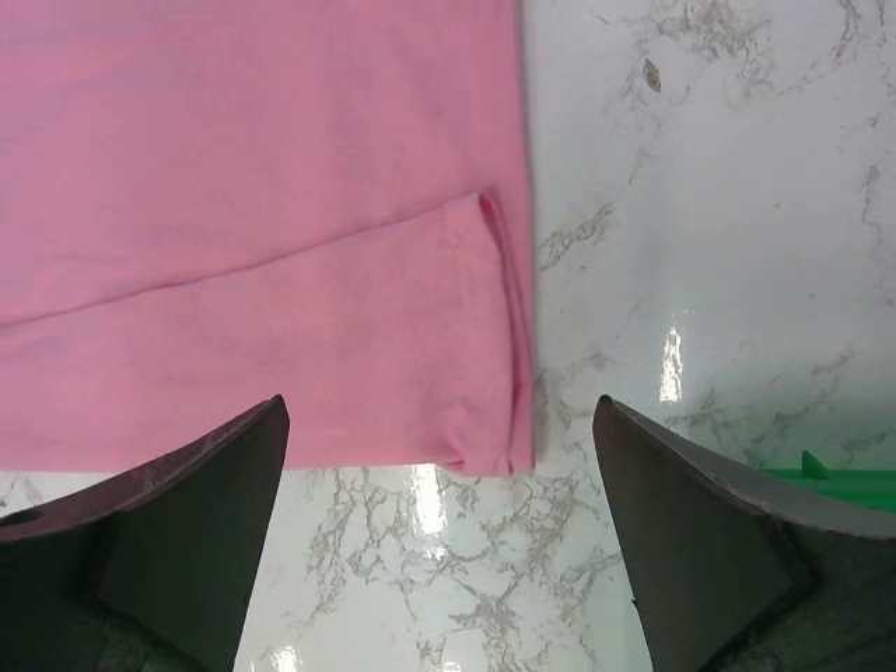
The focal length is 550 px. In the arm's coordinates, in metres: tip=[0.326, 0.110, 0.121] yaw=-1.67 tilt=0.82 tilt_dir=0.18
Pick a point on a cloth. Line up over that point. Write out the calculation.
Cloth: at (266, 196)
Going straight down, the gripper lands at: (508, 363)
Error right in the picture ≈ -0.124 m
Error up in the picture ≈ 0.081 m
Picture right, in the arm's axes = (cos(yaw), sin(yaw)) = (cos(-1.67), sin(-1.67)) = (-0.099, -0.995)
Picture up, in the arm's axes = (-sin(yaw), cos(yaw)) = (0.995, -0.099)
Move = error right × picture right + error up × picture up = -0.124 × (-0.099, -0.995) + 0.081 × (0.995, -0.099) = (0.093, 0.115) m
Goal = tip + move = (0.326, 0.110) + (0.093, 0.115) = (0.419, 0.225) m
Distance to move = √(0.093² + 0.115²) = 0.148 m
Lined up before moving (within 0.02 m)? 0.148 ≥ 0.02, so no
